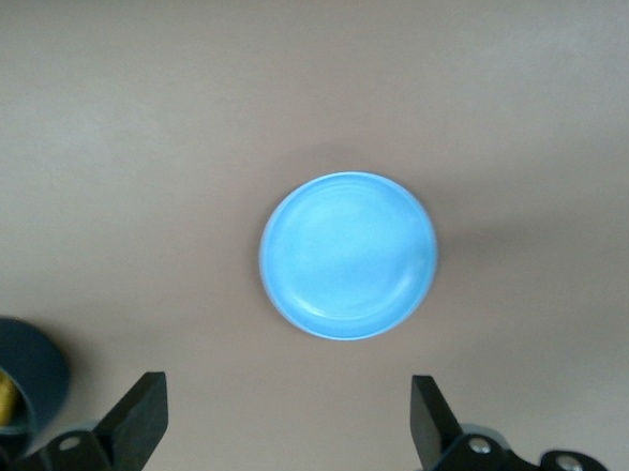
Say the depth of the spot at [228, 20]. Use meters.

0.441 m.

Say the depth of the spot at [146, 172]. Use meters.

0.469 m.

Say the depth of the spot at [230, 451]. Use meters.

0.546 m.

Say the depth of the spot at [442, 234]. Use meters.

0.498 m.

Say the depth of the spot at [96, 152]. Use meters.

0.463 m.

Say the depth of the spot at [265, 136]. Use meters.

0.466 m.

